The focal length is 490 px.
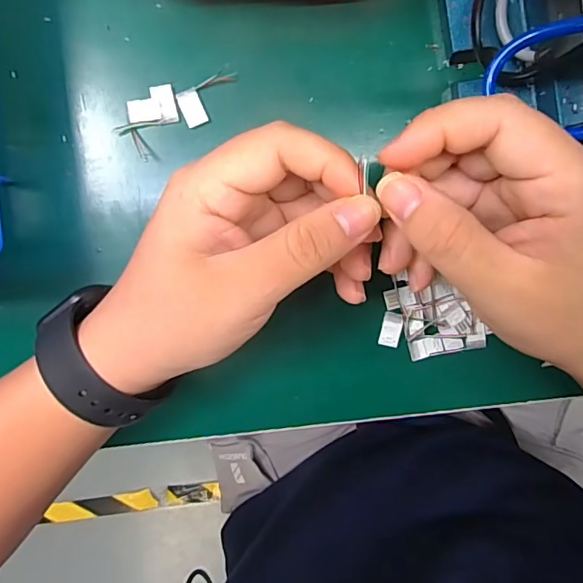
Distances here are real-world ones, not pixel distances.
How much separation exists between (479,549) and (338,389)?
0.430 feet

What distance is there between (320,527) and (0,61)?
33.4 cm

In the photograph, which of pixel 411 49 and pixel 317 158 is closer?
pixel 317 158

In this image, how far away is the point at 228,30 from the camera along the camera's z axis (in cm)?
27.4

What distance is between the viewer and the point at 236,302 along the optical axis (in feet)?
0.620

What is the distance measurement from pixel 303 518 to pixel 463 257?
24.4cm

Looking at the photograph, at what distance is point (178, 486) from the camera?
1.062 metres

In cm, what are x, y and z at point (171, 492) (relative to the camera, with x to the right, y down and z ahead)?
(-24.0, 40.5, 106.1)

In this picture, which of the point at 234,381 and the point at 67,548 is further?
the point at 67,548

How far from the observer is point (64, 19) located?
0.898 ft

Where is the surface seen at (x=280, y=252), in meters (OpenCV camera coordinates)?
(-0.003, -0.015, 0.185)

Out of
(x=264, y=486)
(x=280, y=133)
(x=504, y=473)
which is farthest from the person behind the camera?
(x=264, y=486)

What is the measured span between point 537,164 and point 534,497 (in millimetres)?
293

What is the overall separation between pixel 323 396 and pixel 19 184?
0.217 metres

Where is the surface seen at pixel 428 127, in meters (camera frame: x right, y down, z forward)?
(0.049, -0.058, 0.168)

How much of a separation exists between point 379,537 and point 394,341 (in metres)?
0.125

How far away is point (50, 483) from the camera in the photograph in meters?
0.265

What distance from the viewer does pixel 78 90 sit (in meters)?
0.283

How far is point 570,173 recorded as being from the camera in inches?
6.18

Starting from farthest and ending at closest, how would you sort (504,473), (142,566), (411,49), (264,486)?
1. (142,566)
2. (264,486)
3. (504,473)
4. (411,49)

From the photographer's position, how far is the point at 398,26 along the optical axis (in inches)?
10.71

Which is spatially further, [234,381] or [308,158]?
[234,381]

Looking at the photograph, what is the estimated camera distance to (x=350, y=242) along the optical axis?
190 mm
